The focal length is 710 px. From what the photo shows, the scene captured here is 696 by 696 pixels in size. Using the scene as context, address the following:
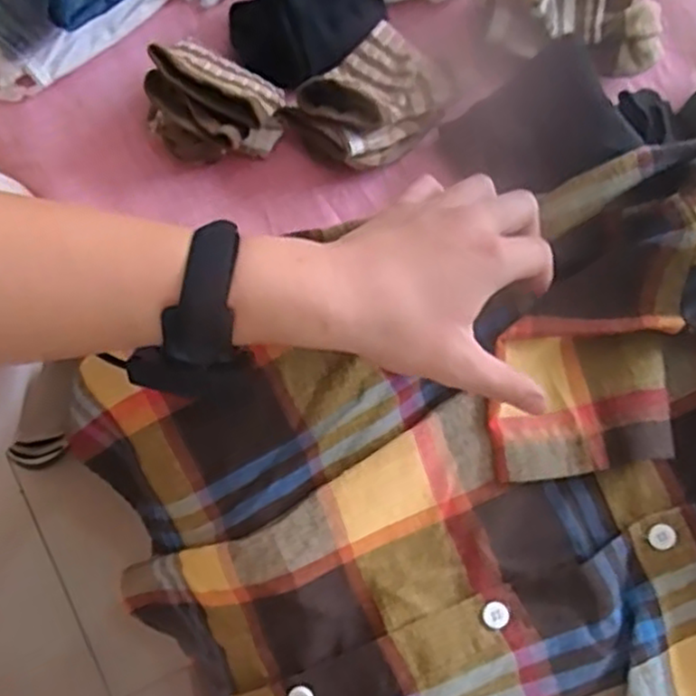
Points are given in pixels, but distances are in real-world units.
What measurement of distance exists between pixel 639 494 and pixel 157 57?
1.336 ft

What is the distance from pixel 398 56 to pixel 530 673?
0.423 metres

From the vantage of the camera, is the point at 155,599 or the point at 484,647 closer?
the point at 484,647

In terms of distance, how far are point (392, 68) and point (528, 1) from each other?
0.101 m

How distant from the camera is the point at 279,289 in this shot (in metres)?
0.346

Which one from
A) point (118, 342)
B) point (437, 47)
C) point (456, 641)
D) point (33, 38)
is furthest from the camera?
point (437, 47)

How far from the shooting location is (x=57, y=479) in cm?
89.2

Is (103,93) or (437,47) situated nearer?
(103,93)

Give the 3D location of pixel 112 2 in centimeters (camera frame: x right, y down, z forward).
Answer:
(-15.4, -22.5, 46.2)

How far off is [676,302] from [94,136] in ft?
1.289

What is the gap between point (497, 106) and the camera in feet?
1.679

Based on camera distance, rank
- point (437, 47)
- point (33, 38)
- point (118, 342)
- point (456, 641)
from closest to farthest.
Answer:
1. point (118, 342)
2. point (456, 641)
3. point (33, 38)
4. point (437, 47)

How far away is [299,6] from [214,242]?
0.230 metres

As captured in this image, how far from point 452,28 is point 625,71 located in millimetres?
130

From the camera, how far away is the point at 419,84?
51.4 cm

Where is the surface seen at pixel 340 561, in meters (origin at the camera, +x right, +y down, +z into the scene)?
(-0.005, 0.132, 0.430)

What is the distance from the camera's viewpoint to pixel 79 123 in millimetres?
481

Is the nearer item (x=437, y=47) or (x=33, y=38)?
(x=33, y=38)

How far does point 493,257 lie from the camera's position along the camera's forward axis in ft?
1.292

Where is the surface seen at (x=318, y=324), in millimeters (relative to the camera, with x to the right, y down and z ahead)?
(-16, -11, 358)

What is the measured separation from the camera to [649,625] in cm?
43.7

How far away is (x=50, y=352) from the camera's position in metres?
0.352

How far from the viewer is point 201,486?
0.435 m
